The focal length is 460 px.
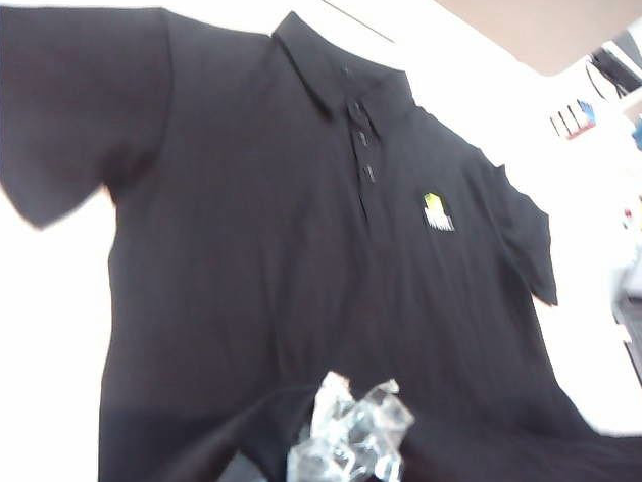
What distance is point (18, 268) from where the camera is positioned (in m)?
0.285

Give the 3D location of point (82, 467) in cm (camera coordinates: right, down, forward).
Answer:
(-13.3, 12.6, 26.1)

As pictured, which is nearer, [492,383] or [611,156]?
[492,383]

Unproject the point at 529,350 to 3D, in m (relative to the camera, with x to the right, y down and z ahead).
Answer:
(0.250, 0.132, 0.553)

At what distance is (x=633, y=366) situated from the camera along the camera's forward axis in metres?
0.694

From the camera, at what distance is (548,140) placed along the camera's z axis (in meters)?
0.876

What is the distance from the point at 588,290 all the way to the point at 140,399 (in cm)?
68.3

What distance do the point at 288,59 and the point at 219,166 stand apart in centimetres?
19.2

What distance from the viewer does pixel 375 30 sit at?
0.659 m

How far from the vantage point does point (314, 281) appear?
39.8 cm

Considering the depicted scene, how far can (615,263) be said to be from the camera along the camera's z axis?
823mm

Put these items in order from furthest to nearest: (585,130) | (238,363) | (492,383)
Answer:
(585,130)
(492,383)
(238,363)

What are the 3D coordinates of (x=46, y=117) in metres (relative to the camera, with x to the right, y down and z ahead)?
(-0.191, -0.086, 0.329)

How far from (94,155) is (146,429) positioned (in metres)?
0.192

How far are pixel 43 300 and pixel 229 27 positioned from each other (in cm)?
33.1

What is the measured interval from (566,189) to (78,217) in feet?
2.625

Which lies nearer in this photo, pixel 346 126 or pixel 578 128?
pixel 346 126

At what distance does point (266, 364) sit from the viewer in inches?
13.62

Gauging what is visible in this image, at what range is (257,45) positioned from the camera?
19.48 inches

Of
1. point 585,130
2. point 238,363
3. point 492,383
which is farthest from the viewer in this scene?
point 585,130

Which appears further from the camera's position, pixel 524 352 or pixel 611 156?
pixel 611 156

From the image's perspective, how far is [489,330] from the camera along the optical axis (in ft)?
1.693

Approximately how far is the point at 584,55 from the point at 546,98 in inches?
4.37
